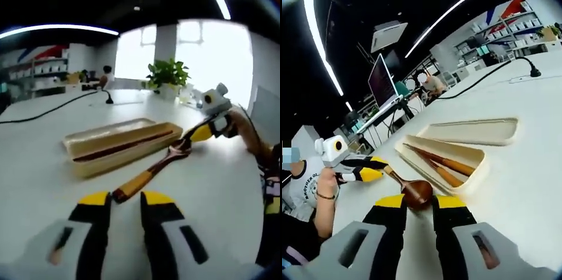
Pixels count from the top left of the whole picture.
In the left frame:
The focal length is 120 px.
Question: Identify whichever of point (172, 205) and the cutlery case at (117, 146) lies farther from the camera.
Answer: the cutlery case at (117, 146)

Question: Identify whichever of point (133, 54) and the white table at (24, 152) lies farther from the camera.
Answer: point (133, 54)

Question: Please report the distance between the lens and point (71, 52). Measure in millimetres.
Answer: 3346 mm

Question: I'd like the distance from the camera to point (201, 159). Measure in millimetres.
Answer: 213 mm

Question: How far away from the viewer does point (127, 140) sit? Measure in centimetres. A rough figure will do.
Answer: 22 cm

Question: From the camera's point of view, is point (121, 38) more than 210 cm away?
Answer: yes

